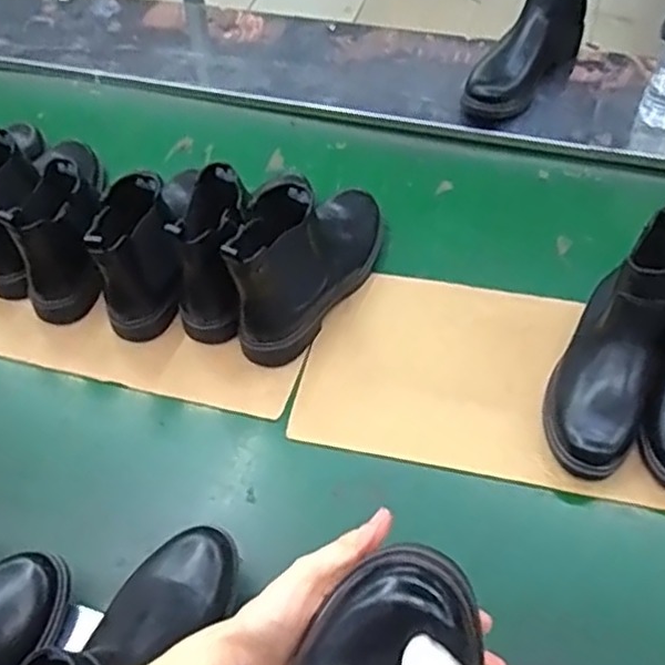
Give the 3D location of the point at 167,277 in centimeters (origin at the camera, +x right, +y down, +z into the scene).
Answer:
(-19.1, -6.3, 85.1)

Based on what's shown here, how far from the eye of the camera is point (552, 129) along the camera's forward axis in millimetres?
1054

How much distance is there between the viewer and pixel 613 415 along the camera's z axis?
736mm

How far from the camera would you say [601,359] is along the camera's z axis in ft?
2.498

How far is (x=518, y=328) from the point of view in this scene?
0.843 meters

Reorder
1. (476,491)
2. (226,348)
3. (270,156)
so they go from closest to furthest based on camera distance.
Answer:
(476,491)
(226,348)
(270,156)

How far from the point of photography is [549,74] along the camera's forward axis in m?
1.138

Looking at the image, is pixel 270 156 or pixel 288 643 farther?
pixel 270 156

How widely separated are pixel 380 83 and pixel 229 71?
0.243 m

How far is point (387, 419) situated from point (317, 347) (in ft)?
0.416

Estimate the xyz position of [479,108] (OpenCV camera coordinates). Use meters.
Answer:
(0.208, -0.318, 1.071)

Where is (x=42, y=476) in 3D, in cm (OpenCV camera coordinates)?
(-32.0, 15.8, 79.7)

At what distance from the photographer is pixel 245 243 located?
74.9 cm

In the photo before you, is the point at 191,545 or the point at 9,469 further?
the point at 9,469

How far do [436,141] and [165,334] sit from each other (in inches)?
19.63

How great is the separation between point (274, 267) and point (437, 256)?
0.281 metres

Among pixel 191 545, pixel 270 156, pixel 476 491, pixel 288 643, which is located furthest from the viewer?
pixel 270 156

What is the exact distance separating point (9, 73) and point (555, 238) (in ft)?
3.064

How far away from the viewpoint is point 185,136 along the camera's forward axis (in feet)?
3.745

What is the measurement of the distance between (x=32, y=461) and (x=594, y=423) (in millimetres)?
602

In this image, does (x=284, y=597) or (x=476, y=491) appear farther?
(x=476, y=491)

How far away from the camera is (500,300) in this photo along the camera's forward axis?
0.868 meters

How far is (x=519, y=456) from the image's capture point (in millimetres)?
754
